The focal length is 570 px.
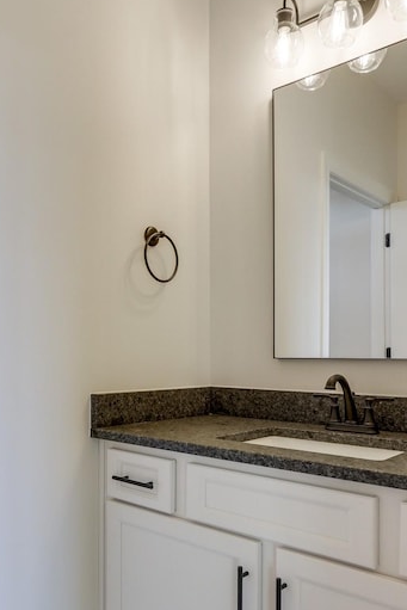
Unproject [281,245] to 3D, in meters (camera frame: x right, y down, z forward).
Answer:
(0.27, -0.20, 2.05)

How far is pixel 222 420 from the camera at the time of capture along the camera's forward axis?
202cm

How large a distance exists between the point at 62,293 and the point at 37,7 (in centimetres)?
81

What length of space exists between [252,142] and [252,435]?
1.08 meters

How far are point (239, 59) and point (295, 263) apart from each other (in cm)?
82

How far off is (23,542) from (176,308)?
37.8 inches

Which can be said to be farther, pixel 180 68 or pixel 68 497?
pixel 180 68

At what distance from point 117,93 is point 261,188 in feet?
1.98

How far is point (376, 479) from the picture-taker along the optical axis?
114 cm

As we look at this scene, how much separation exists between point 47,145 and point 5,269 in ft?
1.31

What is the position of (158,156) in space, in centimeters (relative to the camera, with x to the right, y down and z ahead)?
(-17, -52, 206)

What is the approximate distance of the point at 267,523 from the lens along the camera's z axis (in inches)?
52.4

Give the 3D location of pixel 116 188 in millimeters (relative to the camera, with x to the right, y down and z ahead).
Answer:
(-286, -375, 1875)

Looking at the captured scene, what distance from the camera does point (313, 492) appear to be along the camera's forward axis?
1.26 metres

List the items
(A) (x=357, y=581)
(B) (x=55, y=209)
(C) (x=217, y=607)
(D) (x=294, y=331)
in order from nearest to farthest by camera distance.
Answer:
(A) (x=357, y=581) → (C) (x=217, y=607) → (B) (x=55, y=209) → (D) (x=294, y=331)

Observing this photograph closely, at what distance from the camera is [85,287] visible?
174 cm

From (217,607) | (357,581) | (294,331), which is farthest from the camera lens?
(294,331)

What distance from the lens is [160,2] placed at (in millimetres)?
2115

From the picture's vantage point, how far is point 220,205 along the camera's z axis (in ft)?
7.40

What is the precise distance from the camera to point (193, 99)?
7.36ft

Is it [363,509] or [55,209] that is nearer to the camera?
[363,509]

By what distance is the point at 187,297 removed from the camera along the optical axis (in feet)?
7.10

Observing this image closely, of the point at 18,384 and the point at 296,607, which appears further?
the point at 18,384
